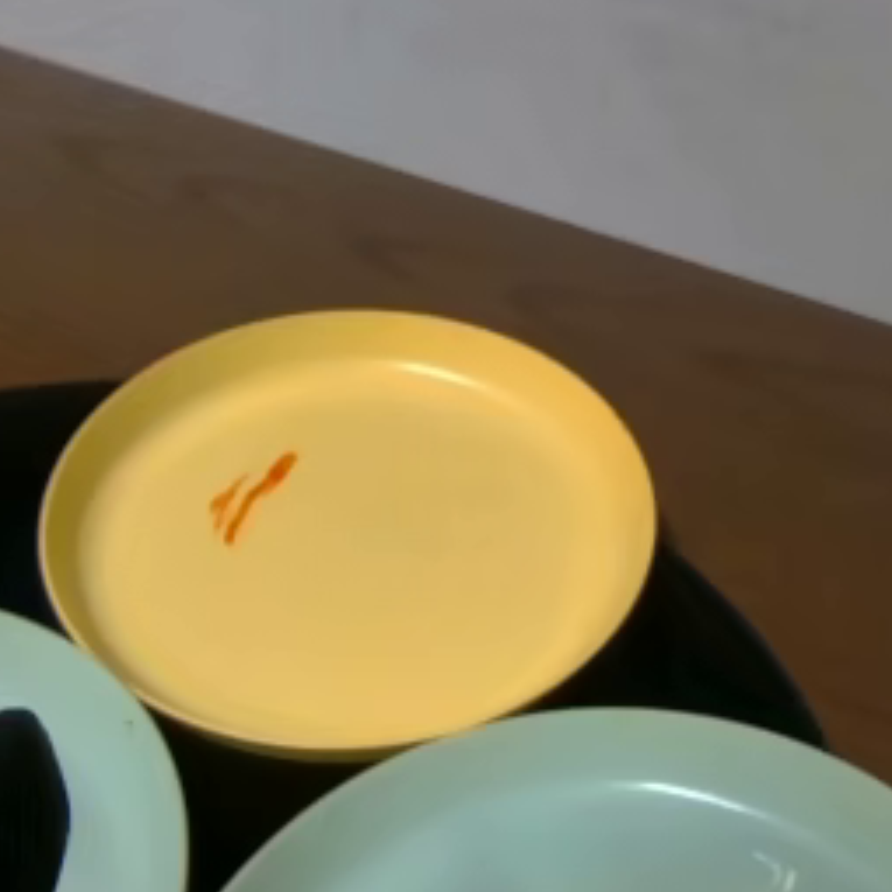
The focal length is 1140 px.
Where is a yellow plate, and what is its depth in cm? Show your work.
Location: (355, 533)
Endpoints: (40, 536), (655, 536)
Size in pixels = 655 - 40 = 615 px
Physical size ≈ 18.0 cm
Distance = focal length · physical size / size in pixels = 1140 · 18.0 / 615 = 33.4 cm
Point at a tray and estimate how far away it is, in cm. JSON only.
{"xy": [743, 634], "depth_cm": 36.7}
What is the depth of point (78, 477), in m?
0.344
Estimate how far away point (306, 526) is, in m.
0.354
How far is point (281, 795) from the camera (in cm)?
28.3
